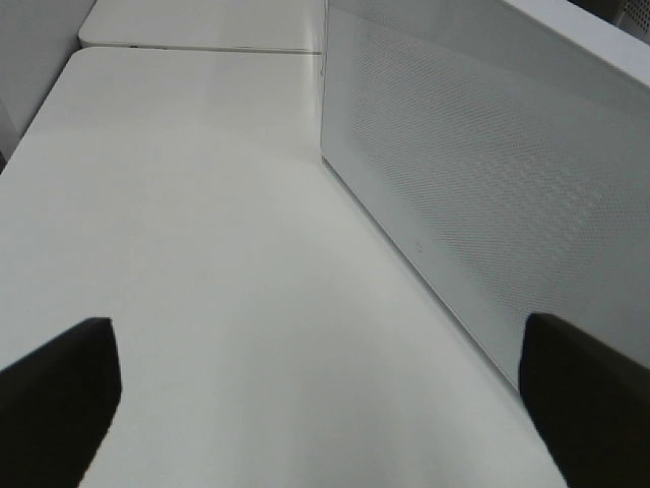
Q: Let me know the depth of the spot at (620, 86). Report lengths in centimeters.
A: 23 centimeters
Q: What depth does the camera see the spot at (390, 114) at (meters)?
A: 0.40 meters
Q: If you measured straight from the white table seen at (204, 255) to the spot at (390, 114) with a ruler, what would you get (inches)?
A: 8 inches
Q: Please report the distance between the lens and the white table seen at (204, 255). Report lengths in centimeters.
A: 45 centimeters
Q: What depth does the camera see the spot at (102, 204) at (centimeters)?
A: 49 centimeters
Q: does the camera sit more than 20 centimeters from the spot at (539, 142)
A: yes
